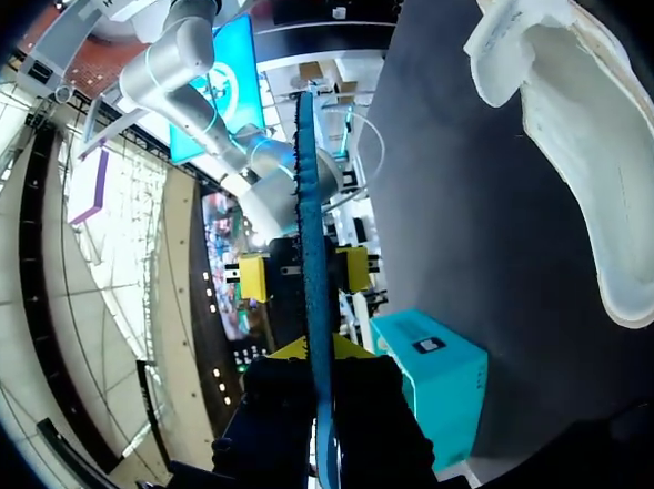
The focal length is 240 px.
> Of the surface at (319, 343) and the surface at (345, 124), is the latter farther from the camera? Return a boolean.
True
> Report the depth value at the surface at (204, 294). In centimetres, please. A rough figure will do.
Estimated at 571 cm.
> How far into the scene is the surface at (489, 318), counting from the camera? In centimetres, please. A rough figure will do.
Close to 29 cm.
> Where along the depth axis is the surface at (375, 136), counting from the camera? In centimetres, please. A rough figure will do.
Estimated at 68 cm.
> The surface at (482, 235) closer than the surface at (274, 87)? Return a boolean.
True
> Please compute the straight-line distance between the surface at (274, 87) and the surface at (319, 343). In centimetres, please. A rough figure will do.
I get 371 cm.
